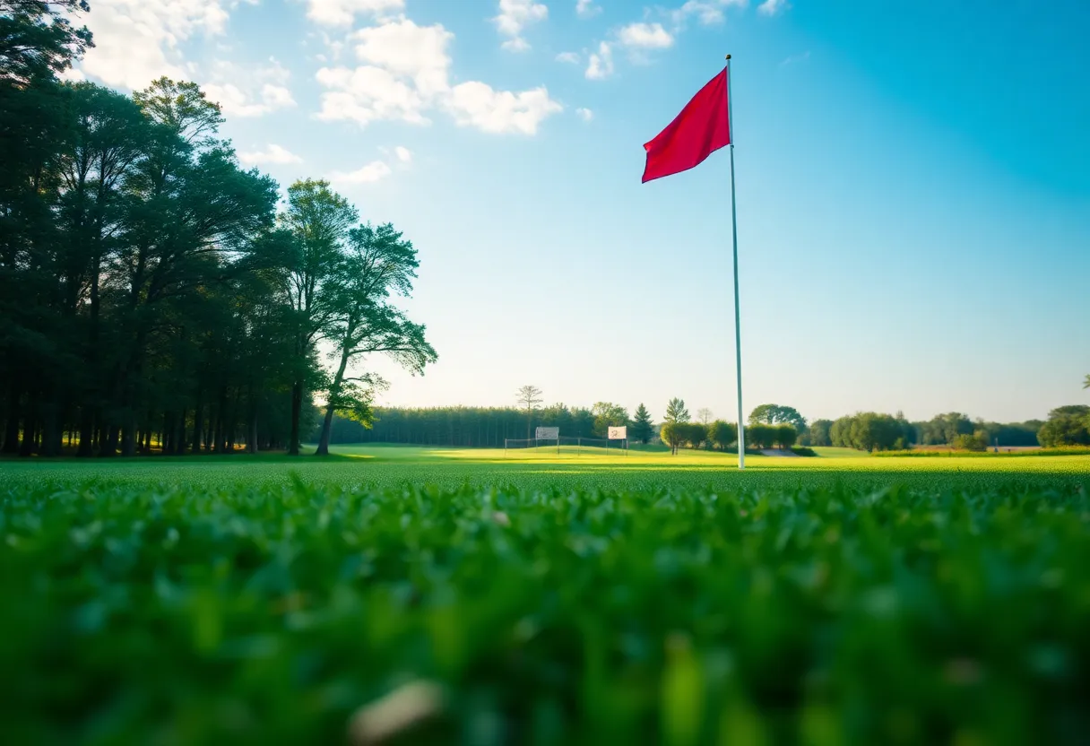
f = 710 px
Report the longest visible dimension of the tall white flagpole @ [733, 228]. Tell me briefly.
About 2.19 meters, I think.

Estimate the distance between the camera and the tall white flagpole @ [733, 228]. Tell me briefly.
I'd say 3.77 meters.

how far is it the tall white flagpole @ [733, 228] to the red flag @ [691, 134]
Tell me briefly.
It comes to 0.54 meters.

